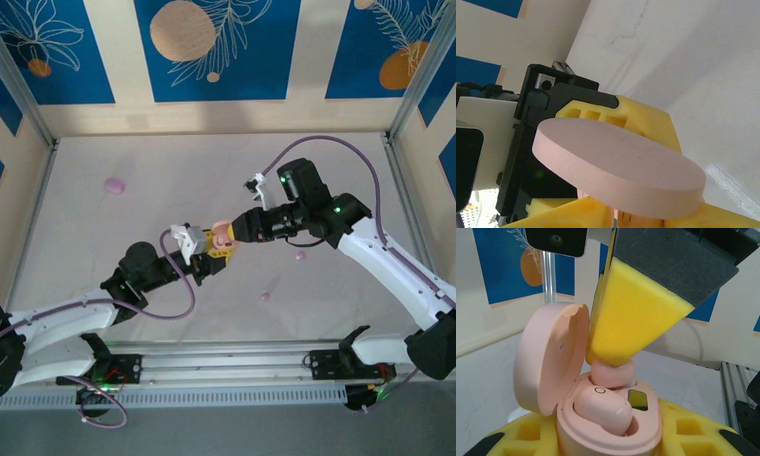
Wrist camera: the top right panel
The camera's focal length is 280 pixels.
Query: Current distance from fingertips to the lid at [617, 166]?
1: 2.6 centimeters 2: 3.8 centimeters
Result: 1
